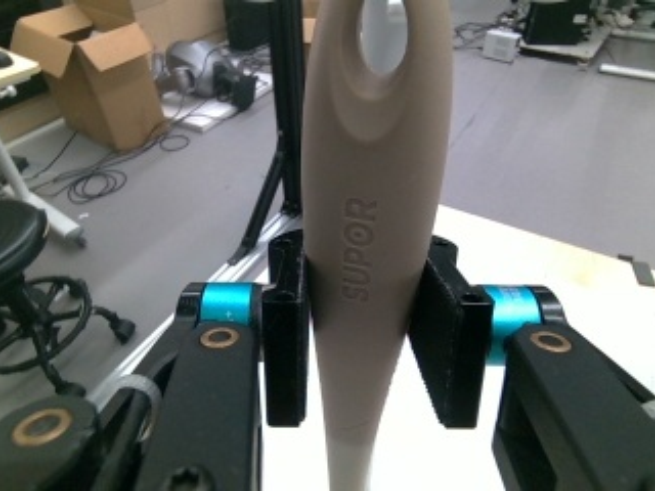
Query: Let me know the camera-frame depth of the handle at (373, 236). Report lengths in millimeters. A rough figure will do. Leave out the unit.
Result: 83
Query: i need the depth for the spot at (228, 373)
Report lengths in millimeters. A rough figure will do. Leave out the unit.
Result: 62
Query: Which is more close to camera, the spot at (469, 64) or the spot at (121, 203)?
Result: spot at (121, 203)
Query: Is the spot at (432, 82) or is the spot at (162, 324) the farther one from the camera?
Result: spot at (162, 324)
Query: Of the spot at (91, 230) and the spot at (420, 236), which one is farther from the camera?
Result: spot at (91, 230)
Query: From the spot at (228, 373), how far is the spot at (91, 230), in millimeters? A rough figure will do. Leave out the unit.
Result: 1822
